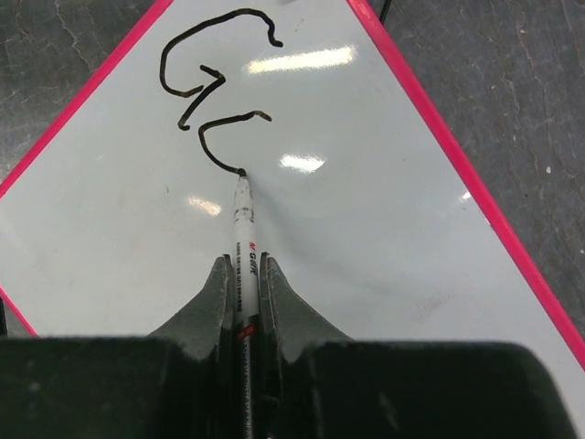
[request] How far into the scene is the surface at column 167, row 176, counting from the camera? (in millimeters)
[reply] Approx. 199 millimetres
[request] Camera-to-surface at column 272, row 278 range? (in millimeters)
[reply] Approx. 112 millimetres
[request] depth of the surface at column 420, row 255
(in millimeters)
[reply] Approx. 179 millimetres
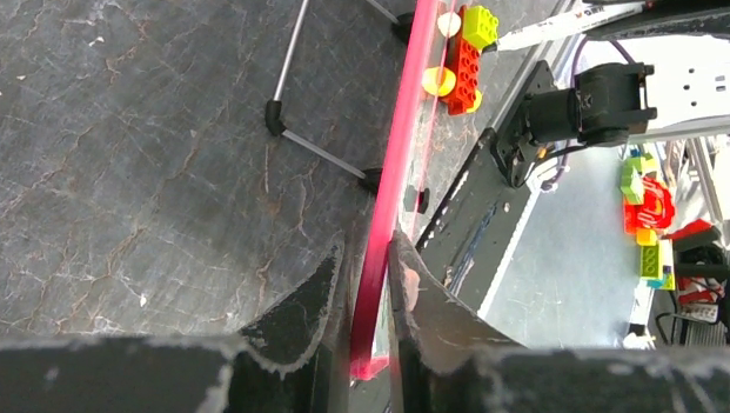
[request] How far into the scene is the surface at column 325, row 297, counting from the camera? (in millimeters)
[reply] Approx. 97 millimetres
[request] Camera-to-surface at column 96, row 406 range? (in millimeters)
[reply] Approx. 34 millimetres
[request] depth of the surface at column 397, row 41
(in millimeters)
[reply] Approx. 472 millimetres
